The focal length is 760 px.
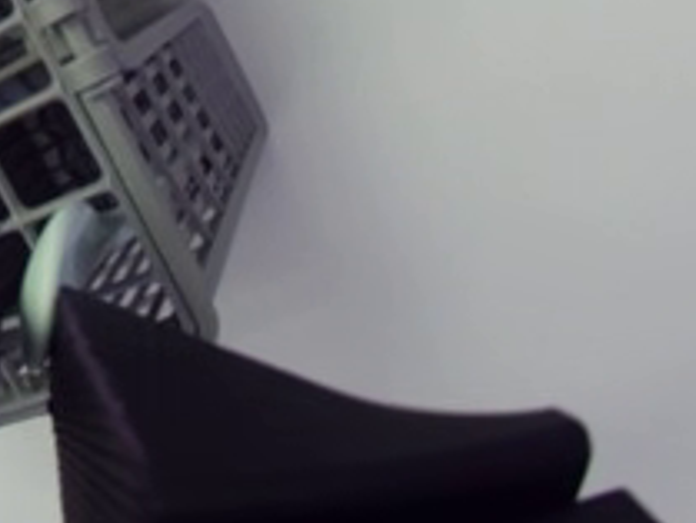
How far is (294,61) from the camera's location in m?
0.23

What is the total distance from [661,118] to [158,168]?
0.18m

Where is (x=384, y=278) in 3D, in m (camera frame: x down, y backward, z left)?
(0.006, -0.258, -0.013)

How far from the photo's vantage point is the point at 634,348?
0.27 metres

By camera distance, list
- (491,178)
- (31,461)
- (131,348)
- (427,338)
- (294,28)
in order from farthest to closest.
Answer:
(31,461), (427,338), (491,178), (294,28), (131,348)

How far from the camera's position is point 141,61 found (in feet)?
0.46

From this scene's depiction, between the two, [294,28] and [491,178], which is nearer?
[294,28]

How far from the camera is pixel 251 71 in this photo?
22.8 centimetres

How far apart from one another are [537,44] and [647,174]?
0.06 metres

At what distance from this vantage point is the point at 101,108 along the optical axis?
111mm

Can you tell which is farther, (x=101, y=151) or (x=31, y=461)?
(x=31, y=461)

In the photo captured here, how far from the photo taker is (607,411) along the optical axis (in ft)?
0.93

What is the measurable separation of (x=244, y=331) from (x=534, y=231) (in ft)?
0.35

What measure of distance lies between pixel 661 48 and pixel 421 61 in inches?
3.24

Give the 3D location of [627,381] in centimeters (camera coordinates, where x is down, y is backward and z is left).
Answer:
(4.9, -27.9, -11.2)

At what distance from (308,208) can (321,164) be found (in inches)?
0.60

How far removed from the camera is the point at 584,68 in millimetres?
228

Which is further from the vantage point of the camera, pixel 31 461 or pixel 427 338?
pixel 31 461

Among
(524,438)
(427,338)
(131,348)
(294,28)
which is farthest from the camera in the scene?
(427,338)

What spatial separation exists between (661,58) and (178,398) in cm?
21.6

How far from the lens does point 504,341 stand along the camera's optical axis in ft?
0.89

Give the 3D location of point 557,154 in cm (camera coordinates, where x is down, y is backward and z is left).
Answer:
(-3.0, -24.0, -7.0)

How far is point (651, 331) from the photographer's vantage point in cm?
26.9
